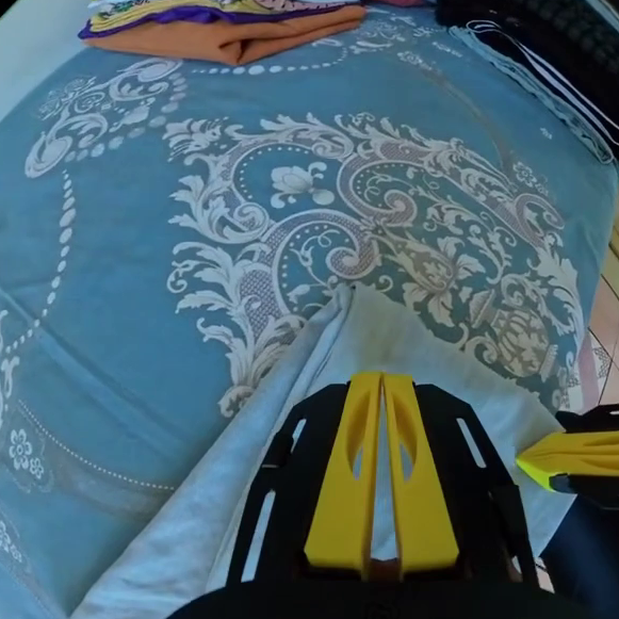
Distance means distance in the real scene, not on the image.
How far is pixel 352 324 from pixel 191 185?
25.3cm

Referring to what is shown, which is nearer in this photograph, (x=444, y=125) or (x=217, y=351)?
(x=217, y=351)

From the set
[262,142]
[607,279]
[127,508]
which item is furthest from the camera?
[607,279]

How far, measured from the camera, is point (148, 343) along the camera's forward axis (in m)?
0.282

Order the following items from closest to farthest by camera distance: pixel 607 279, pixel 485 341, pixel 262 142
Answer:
1. pixel 485 341
2. pixel 262 142
3. pixel 607 279

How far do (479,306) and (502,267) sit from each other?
0.069 meters

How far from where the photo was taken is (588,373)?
1.056m

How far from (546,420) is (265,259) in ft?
1.090

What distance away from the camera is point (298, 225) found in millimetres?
327

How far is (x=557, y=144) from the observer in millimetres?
448

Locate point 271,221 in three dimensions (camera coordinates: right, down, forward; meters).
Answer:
(-0.043, -0.096, 0.327)

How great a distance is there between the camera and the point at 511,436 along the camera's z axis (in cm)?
22.5

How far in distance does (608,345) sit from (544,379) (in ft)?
5.359

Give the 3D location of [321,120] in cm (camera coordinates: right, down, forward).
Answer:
(0.2, -26.2, 38.6)

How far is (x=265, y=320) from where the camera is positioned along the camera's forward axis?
29.2cm

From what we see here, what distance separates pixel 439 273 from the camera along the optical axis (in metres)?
0.319

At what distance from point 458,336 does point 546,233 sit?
0.813 feet

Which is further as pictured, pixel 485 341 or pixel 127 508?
pixel 485 341

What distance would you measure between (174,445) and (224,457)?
0.197ft

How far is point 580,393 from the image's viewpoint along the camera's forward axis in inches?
40.11

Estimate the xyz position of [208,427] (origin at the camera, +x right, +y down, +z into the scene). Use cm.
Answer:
(-9.8, 10.2, 25.9)

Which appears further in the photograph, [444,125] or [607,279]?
[607,279]

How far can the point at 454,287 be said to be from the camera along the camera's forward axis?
0.315 metres
